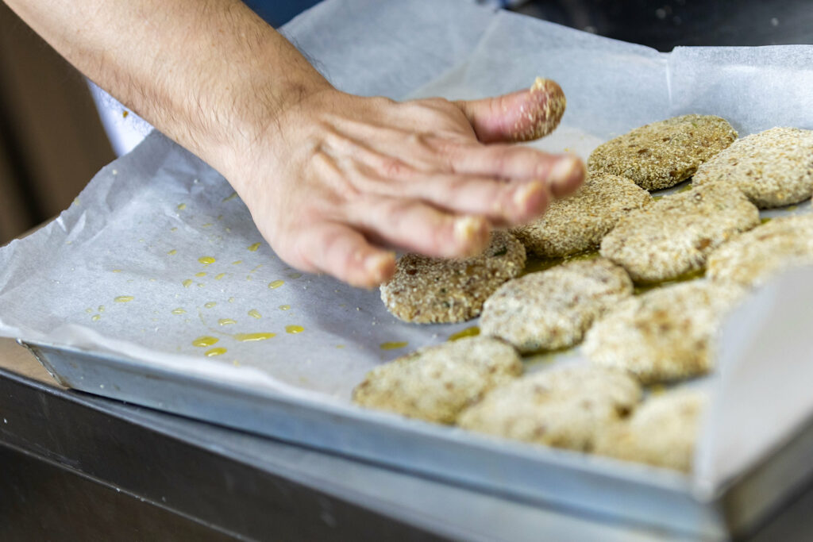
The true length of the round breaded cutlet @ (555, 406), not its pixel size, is 8.3 centimetres.
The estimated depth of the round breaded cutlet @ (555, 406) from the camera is 51.9 centimetres.
